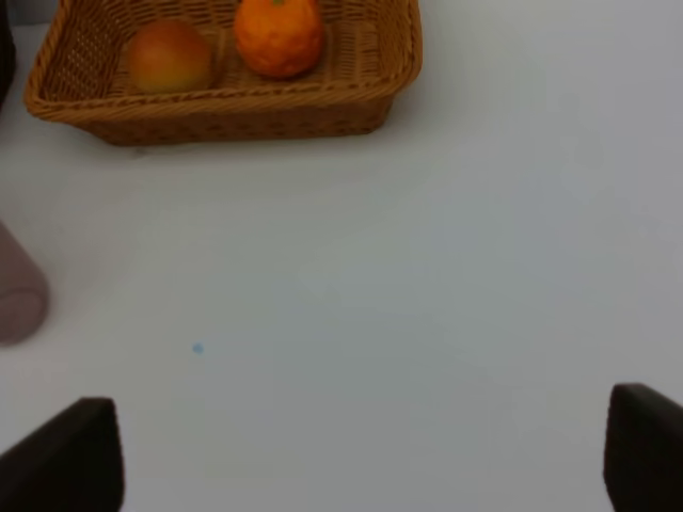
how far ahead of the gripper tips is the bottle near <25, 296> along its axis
10.9 inches from the fingertips.
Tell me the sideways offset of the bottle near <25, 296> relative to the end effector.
8.1 inches to the left, approximately.
